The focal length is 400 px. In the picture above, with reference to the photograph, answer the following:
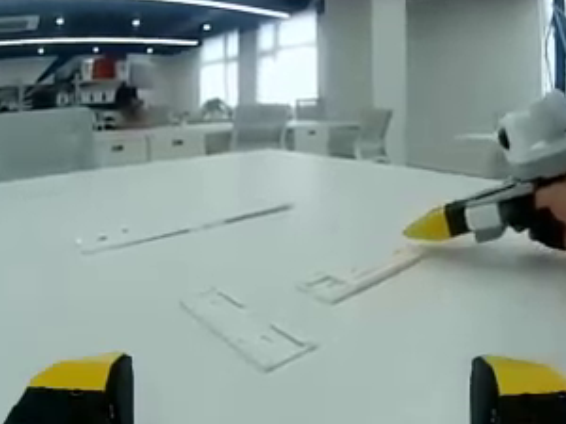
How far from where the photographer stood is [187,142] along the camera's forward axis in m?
2.611

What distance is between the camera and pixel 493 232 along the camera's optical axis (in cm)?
31.9

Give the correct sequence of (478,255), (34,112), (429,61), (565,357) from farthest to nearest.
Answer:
(429,61), (34,112), (478,255), (565,357)

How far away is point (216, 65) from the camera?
597.2cm

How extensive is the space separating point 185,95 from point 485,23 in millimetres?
4497

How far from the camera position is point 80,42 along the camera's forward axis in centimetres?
537.2

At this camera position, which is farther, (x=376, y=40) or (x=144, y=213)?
(x=376, y=40)

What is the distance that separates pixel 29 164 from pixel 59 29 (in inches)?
224.30

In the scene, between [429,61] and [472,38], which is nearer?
[472,38]

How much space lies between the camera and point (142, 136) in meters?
2.424

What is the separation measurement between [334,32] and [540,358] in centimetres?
464.5

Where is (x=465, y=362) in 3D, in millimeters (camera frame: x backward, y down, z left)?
(-206, 91, -107)

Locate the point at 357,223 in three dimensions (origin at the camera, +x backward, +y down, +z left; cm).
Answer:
(-50.1, 1.5, -9.5)

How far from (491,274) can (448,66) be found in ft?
16.088

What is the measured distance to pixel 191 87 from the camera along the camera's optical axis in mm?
6010

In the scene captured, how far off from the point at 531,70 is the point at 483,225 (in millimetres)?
4596

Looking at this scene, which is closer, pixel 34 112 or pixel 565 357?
pixel 565 357

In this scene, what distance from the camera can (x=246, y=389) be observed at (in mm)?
196

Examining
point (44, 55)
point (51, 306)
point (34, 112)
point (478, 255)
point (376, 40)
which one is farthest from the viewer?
point (44, 55)

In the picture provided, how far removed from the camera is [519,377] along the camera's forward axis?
0.277 feet

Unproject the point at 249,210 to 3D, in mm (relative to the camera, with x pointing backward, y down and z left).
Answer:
(-563, -3, 47)

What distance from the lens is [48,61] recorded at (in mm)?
5266

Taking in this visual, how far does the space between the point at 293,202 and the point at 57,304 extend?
39.6 centimetres
